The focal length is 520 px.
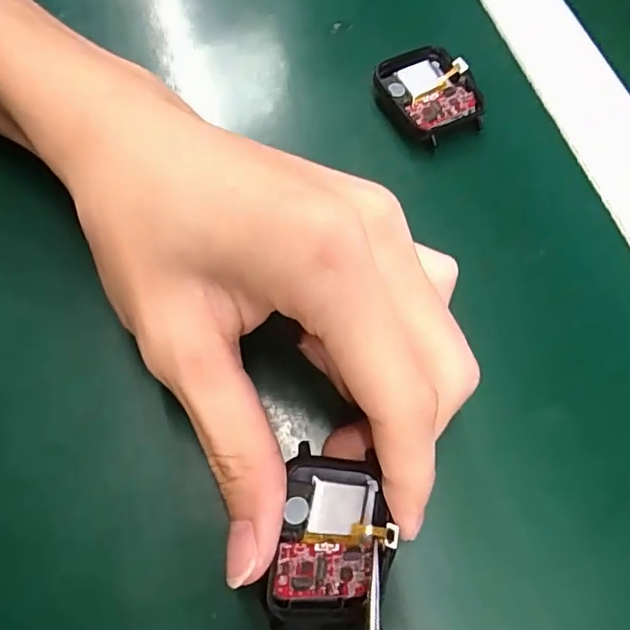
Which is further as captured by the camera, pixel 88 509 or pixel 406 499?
pixel 88 509

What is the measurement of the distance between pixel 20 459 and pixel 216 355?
84 millimetres

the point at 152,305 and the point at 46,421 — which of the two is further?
the point at 46,421

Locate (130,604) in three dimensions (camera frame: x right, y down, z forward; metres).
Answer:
(-0.055, 0.087, 0.157)

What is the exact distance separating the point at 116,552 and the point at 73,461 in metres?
0.03

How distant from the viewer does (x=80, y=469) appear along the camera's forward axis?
169 mm

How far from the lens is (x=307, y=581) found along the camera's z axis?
145 mm

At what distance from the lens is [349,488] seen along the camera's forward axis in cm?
15.2

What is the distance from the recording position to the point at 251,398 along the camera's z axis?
0.14 m

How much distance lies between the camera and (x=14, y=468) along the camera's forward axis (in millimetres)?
169

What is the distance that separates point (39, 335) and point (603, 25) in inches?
40.18

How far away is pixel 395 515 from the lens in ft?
0.49

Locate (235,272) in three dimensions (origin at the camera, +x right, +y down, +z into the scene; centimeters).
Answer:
(-2.0, -1.1, 13.0)

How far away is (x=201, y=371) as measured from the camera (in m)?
0.14

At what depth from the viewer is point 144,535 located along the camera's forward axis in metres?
0.16

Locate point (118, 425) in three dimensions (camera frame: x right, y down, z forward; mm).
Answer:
(-64, 36, 169)

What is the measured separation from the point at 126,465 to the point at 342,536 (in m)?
0.07

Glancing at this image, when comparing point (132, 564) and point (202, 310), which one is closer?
point (202, 310)

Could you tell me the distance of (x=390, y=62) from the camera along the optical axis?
225 millimetres

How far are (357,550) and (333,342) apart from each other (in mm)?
67
